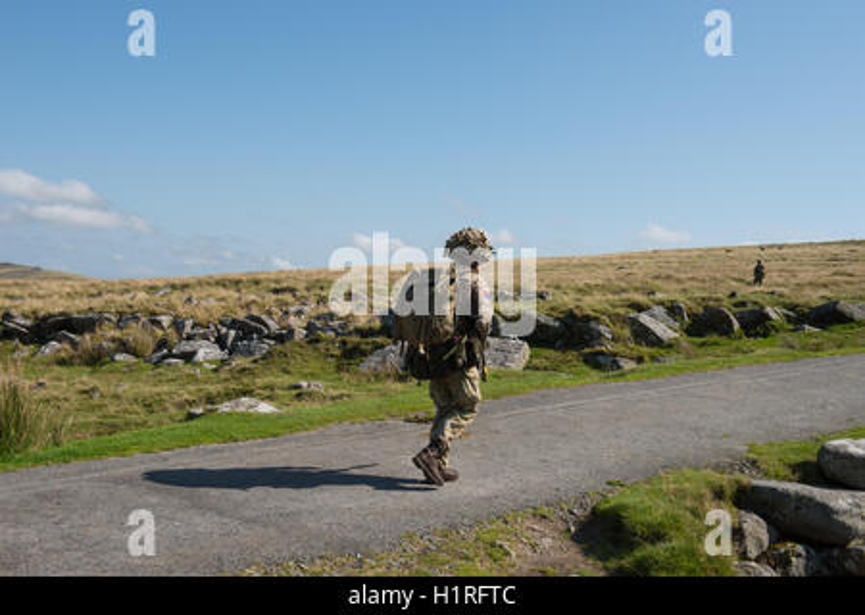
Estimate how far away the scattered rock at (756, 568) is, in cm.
557.4
